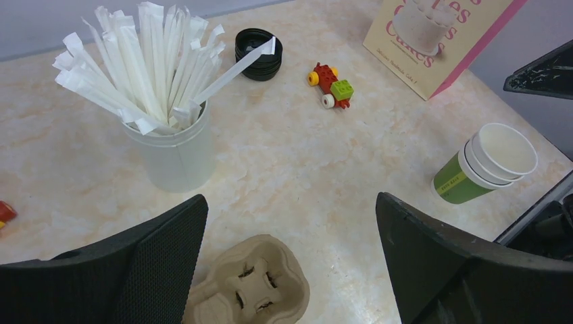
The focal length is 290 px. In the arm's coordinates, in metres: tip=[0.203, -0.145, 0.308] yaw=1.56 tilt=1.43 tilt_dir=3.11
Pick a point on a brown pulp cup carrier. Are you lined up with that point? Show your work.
Brown pulp cup carrier: at (253, 290)
Going straight down, the gripper lands at: (258, 285)
Error right in the picture ≈ -0.006 m
Error up in the picture ≈ -0.006 m
Picture right, in the arm's axes = (cos(yaw), sin(yaw)) = (cos(1.56), sin(1.56)) = (0.011, 1.000)
Picture up, in the arm's axes = (-sin(yaw), cos(yaw)) = (-1.000, 0.011)
Move = error right × picture right + error up × picture up = -0.006 × (0.011, 1.000) + (-0.006) × (-1.000, 0.011) = (0.006, -0.006) m
Target = tip + move = (0.203, -0.145) + (0.006, -0.006) = (0.209, -0.151) m
Distance to move = √(0.006² + (-0.006)²) = 0.008 m
Lined up (within 0.02 m)? 0.008 < 0.02, so yes
